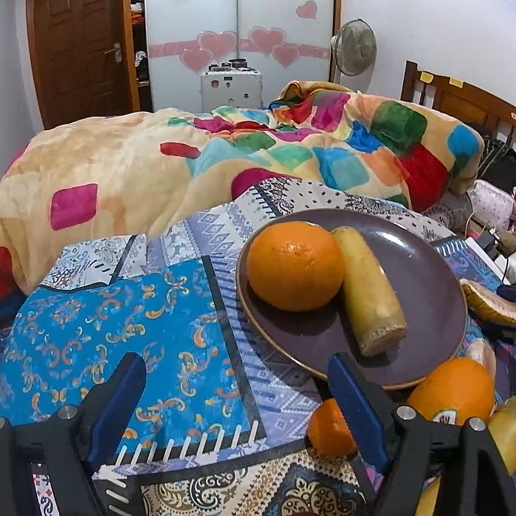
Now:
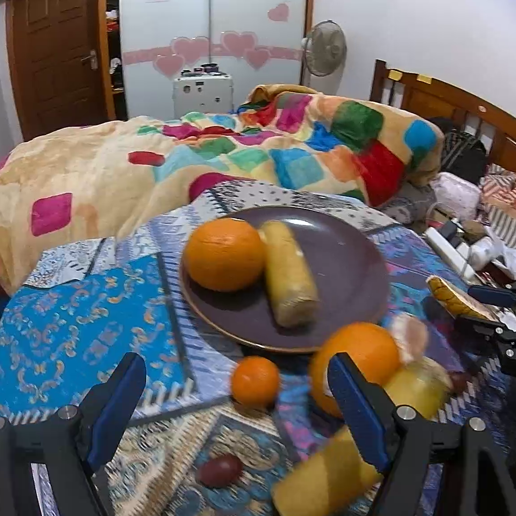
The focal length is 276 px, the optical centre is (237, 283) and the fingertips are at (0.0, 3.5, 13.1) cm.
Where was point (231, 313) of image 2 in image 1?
[304, 339]
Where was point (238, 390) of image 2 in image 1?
[316, 434]
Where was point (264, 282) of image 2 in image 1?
[343, 302]
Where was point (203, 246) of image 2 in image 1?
[277, 255]
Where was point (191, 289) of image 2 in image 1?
[254, 306]
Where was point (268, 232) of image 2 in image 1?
[341, 242]
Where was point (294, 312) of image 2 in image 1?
[382, 341]
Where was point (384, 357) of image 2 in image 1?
[483, 398]
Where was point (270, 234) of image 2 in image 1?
[345, 245]
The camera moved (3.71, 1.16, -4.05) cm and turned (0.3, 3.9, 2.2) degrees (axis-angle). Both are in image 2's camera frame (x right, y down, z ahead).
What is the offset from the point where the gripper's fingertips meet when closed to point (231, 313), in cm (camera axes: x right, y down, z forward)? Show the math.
In image 1: (304, 339)
Lens distortion: small
With the camera's turn undone = (304, 339) rotated by (-0.3, -3.9, -2.2) degrees = (287, 337)
Parallax in x = 287 - 231 = 56 px
Pixels from centre = 287 - 237 = 50 px
Depth = (focal length × move right - pixels from centre × move ahead) / parallax = (276 × 3.71 - 50 × (-4.05)) / 56 = (1023.96 - (-202.5)) / 56 = 1226.46 / 56 = 21.9 cm
Right of the camera = (x - centre x) × depth / focal length = (231 - 237) × 21.9 / 276 = -0.5 cm
Down from the camera = (y - centre y) × depth / focal length = (313 - 283) × 21.9 / 276 = 2.4 cm
From the fingertips = (right, down, depth) - fingertips = (-0.5, 2.4, 21.9) - (0.0, 3.5, 13.1) = (-0.5, -1.1, 8.8) cm
Between the fingers? no
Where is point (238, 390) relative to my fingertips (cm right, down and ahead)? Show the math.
In image 1: (316, 434)
Lens distortion: too large to triangulate
Depth by eye ≈ 16.0 cm
Right of the camera ≈ 0.1 cm
Down from the camera ≈ 6.6 cm
From the fingertips = (right, down, depth) - fingertips = (0.1, 6.6, 16.0) - (0.0, 3.5, 13.1) = (0.1, 3.1, 2.9) cm
Between the fingers? no
